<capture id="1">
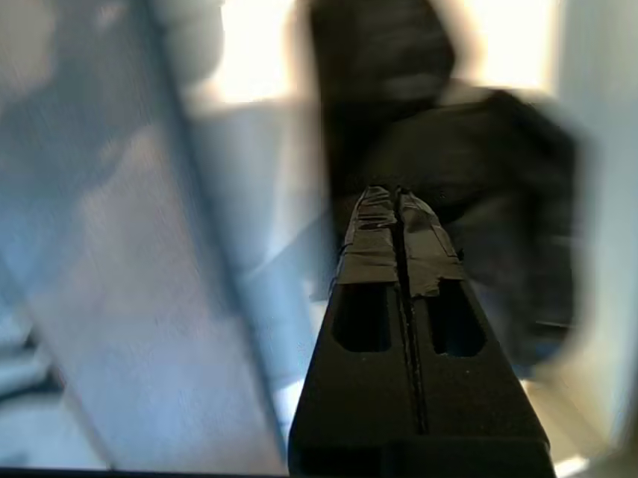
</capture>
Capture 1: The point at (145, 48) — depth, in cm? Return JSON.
{"estimate_cm": 46.9}
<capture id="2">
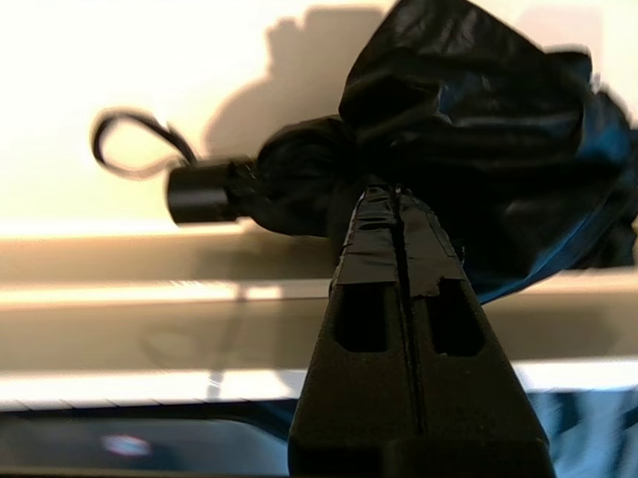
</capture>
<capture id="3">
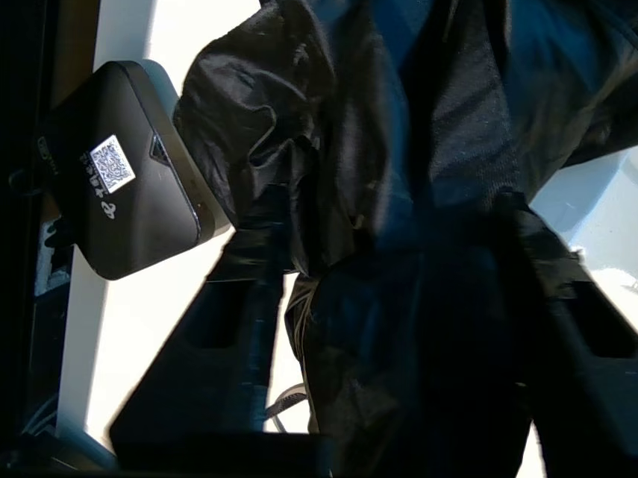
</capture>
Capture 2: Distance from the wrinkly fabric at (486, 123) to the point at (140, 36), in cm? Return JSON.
{"estimate_cm": 20.3}
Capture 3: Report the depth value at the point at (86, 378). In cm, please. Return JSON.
{"estimate_cm": 40.3}
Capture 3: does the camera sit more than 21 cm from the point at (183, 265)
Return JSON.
{"estimate": true}
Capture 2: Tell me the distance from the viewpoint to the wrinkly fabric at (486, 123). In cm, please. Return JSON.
{"estimate_cm": 19.5}
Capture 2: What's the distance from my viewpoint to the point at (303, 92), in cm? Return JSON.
{"estimate_cm": 28.9}
